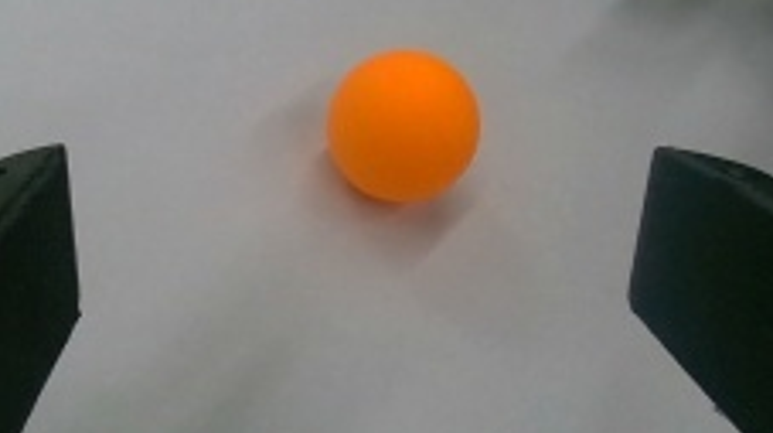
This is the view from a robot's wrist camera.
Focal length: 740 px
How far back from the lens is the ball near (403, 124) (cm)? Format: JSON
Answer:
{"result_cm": 18}
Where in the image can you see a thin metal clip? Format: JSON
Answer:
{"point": null}
